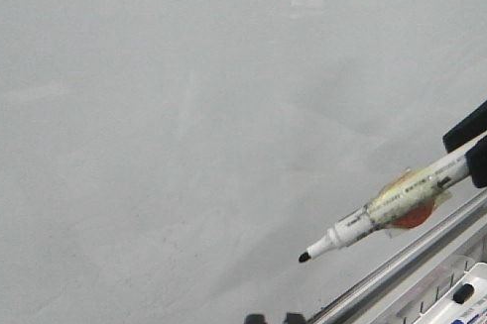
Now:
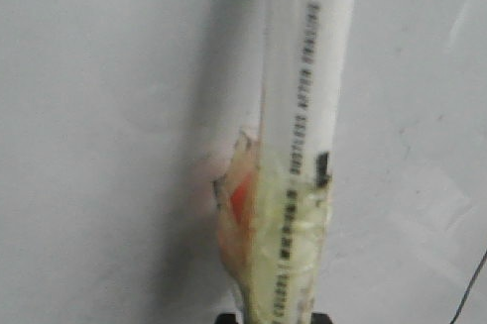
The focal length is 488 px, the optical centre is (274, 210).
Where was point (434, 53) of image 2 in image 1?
[153, 207]
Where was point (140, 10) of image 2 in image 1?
out of view
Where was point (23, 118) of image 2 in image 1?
out of view
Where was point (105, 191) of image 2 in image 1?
out of view
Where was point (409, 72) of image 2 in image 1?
[145, 222]
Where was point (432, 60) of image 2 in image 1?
[155, 210]
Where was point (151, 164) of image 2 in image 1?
out of view
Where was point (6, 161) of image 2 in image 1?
out of view
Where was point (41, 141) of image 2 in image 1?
out of view
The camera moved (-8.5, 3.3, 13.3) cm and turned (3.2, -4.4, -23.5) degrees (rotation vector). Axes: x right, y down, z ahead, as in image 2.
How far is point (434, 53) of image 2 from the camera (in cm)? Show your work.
In image 1: (153, 207)
Lens distortion: small
With the camera's turn undone = (153, 207) rotated by (-3.2, 4.4, 23.5) degrees = (197, 194)
Disparity in x = 197 - 434 = -237 px
Pixels from centre = 197 - 274 = -77 px
Depth = (focal length × move right - pixels from centre × move ahead) / disparity = (488 × (-8.5) - (-77) × 13.3) / (-237) = (-4148 - (-1024.1)) / (-237) = -3123.9 / (-237) = 13.2 cm
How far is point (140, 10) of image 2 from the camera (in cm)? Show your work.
In image 1: out of view, so can't triangulate
Depth by eye ≈ 8.8 cm
